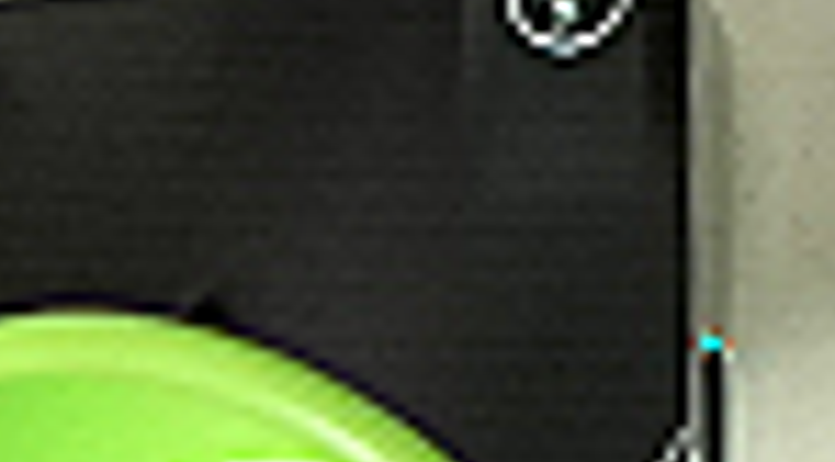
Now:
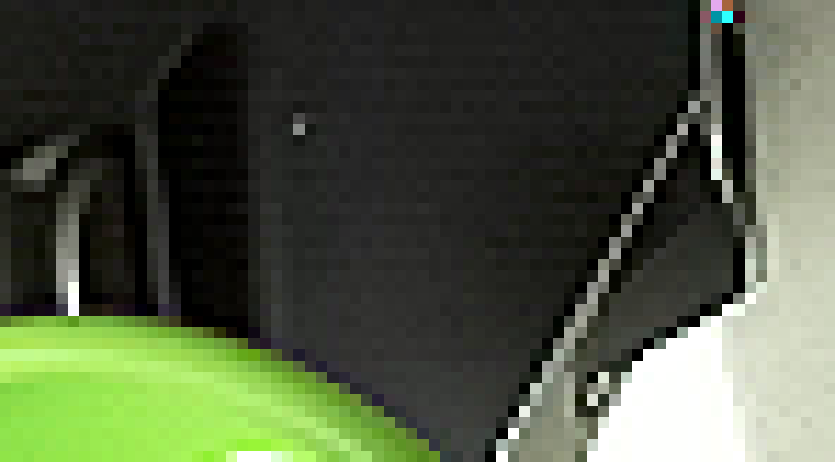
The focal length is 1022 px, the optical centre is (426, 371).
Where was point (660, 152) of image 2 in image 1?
out of view
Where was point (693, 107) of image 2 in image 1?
[680, 436]
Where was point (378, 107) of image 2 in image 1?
[372, 384]
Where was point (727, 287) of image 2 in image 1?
out of view
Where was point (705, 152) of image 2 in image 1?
out of view
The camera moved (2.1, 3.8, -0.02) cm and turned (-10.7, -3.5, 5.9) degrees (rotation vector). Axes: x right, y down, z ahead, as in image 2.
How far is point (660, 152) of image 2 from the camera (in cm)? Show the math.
Match in image 1: out of view, so can't triangulate
Depth ~ 40.0 cm
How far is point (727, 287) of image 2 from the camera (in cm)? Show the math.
Match in image 1: out of view, so can't triangulate
Depth ~ 46.9 cm
